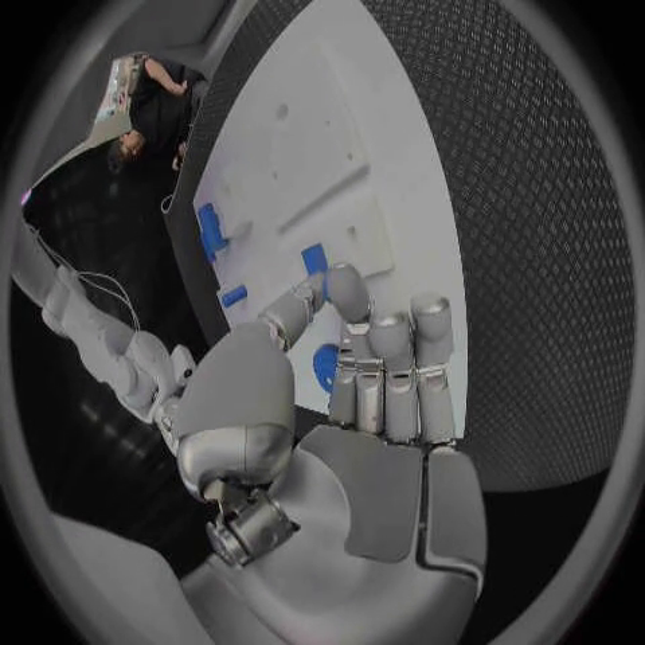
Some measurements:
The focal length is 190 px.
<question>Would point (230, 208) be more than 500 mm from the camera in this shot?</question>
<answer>nope</answer>
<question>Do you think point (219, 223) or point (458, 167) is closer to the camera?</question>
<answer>Point (458, 167) sits closer.</answer>
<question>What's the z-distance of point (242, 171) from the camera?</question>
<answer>Roughly 176 mm.</answer>
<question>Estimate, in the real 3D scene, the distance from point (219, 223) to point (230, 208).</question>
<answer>About 43 mm apart.</answer>
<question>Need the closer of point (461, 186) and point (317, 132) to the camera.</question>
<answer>Going with point (461, 186).</answer>
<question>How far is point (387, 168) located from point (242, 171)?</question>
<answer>169 mm or so.</answer>
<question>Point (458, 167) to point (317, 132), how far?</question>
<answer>Around 112 mm.</answer>
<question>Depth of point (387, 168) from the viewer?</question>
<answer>The camera is 113 mm from point (387, 168).</answer>
